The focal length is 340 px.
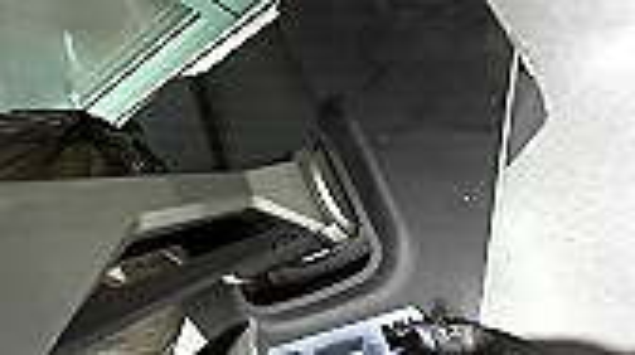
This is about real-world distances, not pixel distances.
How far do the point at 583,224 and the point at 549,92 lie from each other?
234mm

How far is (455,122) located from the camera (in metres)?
0.387

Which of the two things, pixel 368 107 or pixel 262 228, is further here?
pixel 368 107

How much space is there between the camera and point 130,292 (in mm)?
172

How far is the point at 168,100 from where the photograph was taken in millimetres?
582

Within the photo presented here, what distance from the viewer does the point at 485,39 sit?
14.89 inches

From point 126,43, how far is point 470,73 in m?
0.931

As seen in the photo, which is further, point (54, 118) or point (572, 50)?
point (572, 50)

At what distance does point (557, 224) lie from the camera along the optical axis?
1.929ft

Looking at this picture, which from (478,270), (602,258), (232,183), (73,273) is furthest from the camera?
(602,258)

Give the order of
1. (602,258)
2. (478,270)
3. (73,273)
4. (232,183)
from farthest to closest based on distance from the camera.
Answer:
(602,258) → (478,270) → (232,183) → (73,273)

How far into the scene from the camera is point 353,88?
0.436 metres

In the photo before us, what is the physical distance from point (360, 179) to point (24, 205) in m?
0.335

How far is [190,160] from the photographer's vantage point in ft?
1.810

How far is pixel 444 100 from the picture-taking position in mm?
393

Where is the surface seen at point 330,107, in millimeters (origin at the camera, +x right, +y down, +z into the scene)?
(18, -91, 446)

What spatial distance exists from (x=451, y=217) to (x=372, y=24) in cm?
25.6

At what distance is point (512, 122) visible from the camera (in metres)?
0.379

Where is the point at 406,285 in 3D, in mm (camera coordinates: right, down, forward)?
(104, 125, 398)

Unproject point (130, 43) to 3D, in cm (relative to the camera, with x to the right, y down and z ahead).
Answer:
(-51.3, -37.0, 93.9)

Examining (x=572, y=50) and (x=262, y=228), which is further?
(x=572, y=50)

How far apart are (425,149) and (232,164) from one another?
0.280 m

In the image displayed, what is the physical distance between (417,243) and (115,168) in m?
0.324
